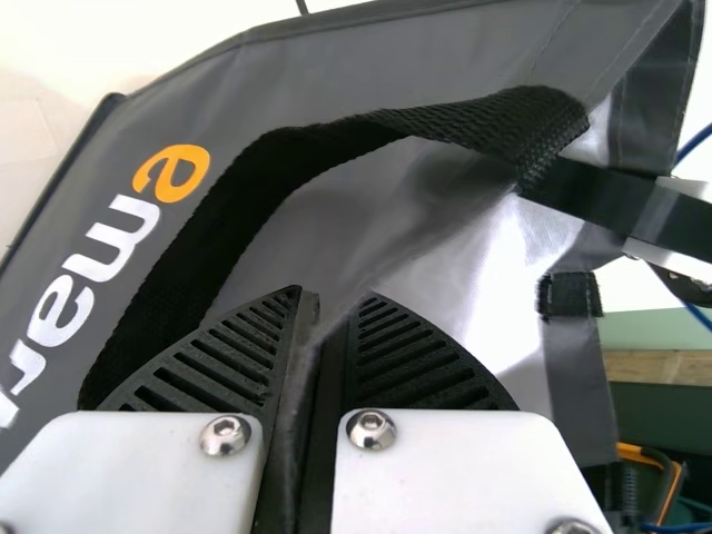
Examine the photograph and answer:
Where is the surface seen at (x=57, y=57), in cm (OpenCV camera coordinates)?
(-27.6, -18.7, 39.6)

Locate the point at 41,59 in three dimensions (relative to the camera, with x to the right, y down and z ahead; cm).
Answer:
(-28.4, -18.1, 38.8)

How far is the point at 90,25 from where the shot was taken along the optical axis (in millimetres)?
419

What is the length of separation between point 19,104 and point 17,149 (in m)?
0.041

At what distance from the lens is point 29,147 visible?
37.2cm

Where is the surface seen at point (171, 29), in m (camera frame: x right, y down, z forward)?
(-0.203, -0.254, 0.473)

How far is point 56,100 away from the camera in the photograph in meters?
0.391

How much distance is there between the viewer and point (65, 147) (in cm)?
39.0

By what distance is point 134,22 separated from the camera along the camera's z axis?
447 millimetres

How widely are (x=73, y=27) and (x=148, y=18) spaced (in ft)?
0.251

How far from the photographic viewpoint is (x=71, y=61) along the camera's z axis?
15.91 inches

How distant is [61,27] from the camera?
403 millimetres

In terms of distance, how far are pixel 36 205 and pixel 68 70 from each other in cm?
13.8

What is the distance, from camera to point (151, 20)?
1.507 ft

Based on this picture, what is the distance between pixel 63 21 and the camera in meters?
0.405
